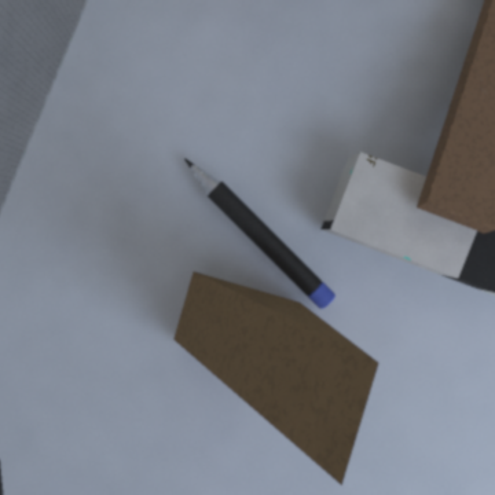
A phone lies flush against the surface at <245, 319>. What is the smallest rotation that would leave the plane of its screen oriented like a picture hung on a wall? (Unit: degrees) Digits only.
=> 22
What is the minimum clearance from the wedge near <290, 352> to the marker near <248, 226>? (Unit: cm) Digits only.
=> 0.6
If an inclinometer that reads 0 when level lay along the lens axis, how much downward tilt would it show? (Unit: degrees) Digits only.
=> 85
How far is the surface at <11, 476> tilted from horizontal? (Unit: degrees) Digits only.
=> 0
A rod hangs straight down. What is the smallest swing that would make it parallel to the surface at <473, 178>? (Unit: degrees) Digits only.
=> 80
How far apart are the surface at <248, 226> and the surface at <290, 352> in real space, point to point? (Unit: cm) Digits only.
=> 12.4
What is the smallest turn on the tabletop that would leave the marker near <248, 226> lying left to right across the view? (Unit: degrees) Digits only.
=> 45
